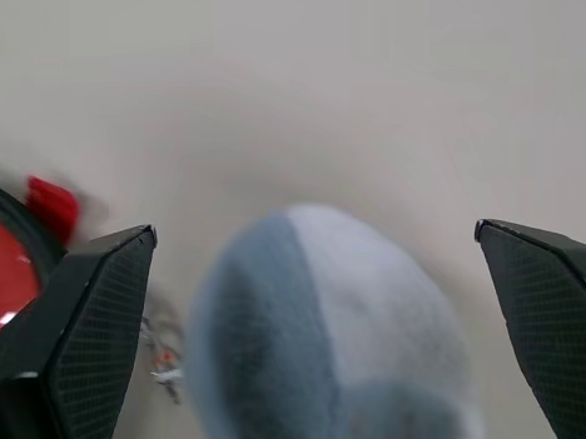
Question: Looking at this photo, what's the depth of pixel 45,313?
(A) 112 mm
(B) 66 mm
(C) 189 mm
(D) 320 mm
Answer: (B)

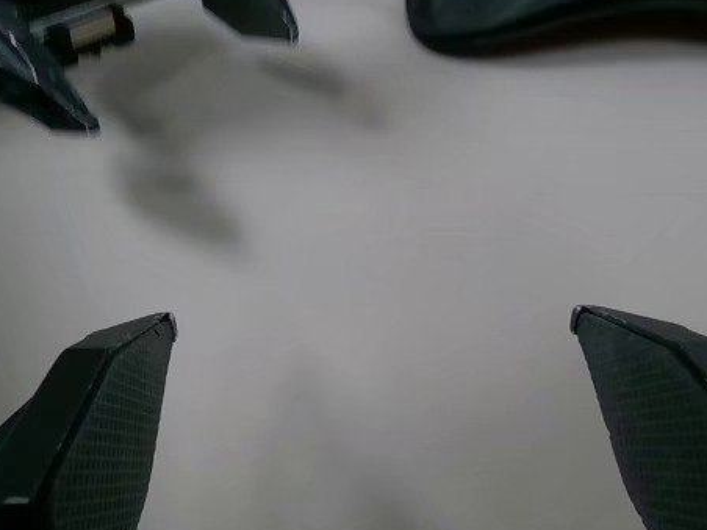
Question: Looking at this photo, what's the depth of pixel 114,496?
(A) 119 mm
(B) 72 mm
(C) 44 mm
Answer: (B)

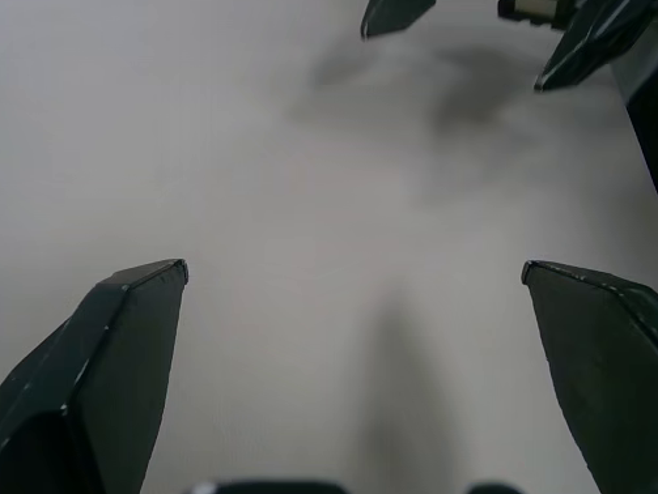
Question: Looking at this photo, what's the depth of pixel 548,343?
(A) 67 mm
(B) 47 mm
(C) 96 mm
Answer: (C)

